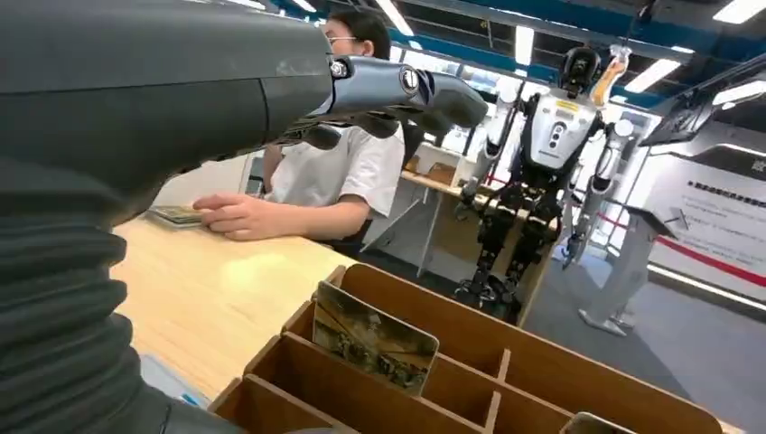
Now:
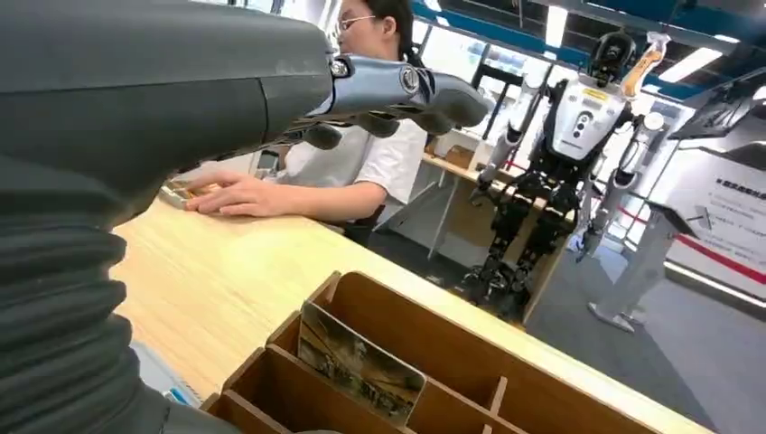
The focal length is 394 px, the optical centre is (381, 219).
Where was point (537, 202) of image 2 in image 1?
[520, 213]
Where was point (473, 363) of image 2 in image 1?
[477, 340]
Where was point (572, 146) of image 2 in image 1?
[549, 156]
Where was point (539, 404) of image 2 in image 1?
[542, 373]
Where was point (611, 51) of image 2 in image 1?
[578, 65]
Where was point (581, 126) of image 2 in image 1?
[556, 136]
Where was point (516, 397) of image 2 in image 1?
[520, 369]
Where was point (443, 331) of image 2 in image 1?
[446, 312]
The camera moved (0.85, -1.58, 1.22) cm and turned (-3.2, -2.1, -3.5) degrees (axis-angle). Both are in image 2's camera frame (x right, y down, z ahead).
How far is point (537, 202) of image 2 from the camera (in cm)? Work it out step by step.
Same point in image 1: (520, 213)
Lens distortion: small
Corrected for the turn = (520, 213) rotated by (3.2, 2.1, 3.5) degrees = (538, 200)
Parallax in y = 200 - 202 = -2 px, too small to triangulate
Depth by eye ~ 206.0 cm
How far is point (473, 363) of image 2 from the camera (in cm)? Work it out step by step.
Same point in image 1: (477, 340)
Lens distortion: small
Corrected for the turn = (477, 340) rotated by (3.2, 2.1, 3.5) degrees = (484, 323)
Parallax in y = 323 - 363 = -40 px
Pixels from centre = 323 - 219 = 104 px
Depth = (focal length * move down - pixels from centre * move ahead) / parallax = (394 * (-1.58) - 104 * 1.22) / (-40) = (-622.52 - 126.88) / (-40) = -749.4 / (-40) = 18.7 cm
